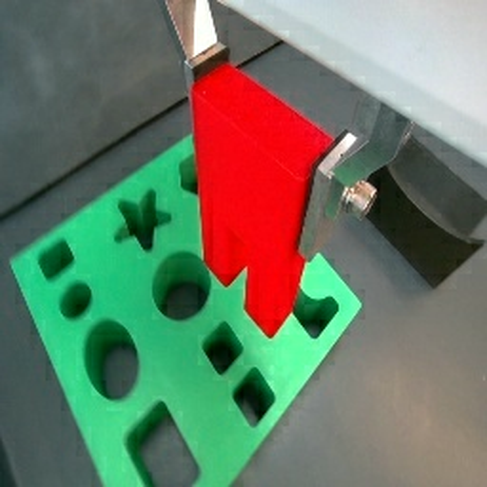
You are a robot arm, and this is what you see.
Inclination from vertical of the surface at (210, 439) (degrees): 89
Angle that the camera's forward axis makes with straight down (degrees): 33
